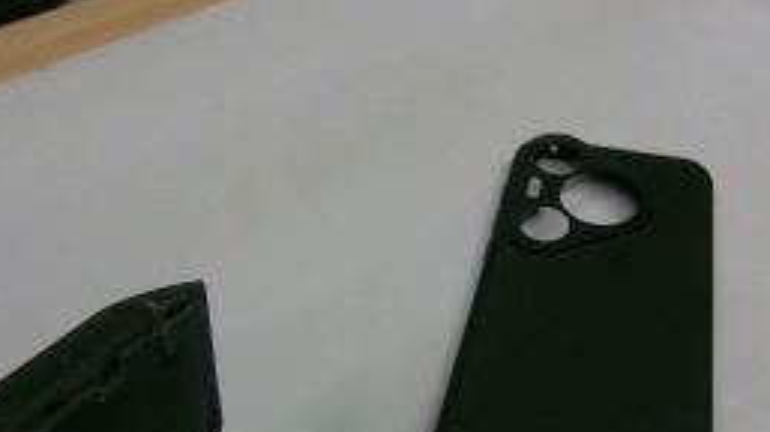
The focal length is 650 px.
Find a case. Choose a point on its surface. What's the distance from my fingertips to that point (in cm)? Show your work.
Where the fingertips would meet: at (531, 329), depth ≈ 11.4 cm
Case: at (585, 373), depth ≈ 19.5 cm
Ahead = object depth - fingertip depth = 19.5 - 11.4 = 8.1 cm
Right of the fingertips ≈ 2.3 cm
Down from the fingertips ≈ 1.9 cm
Distance = sqrt(ahead^2 + right^2 + down^2) = sqrt(8.1^2 + 2.3^2 + 1.9^2) = 8.6 cm
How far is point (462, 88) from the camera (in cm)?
30.0
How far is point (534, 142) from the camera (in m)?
0.26
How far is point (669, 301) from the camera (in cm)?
21.1
